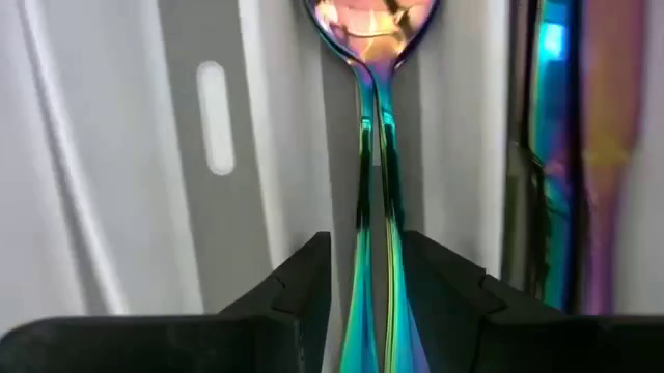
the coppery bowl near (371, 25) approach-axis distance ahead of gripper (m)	0.011
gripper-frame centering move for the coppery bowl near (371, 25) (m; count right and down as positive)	[0.001, -0.067]
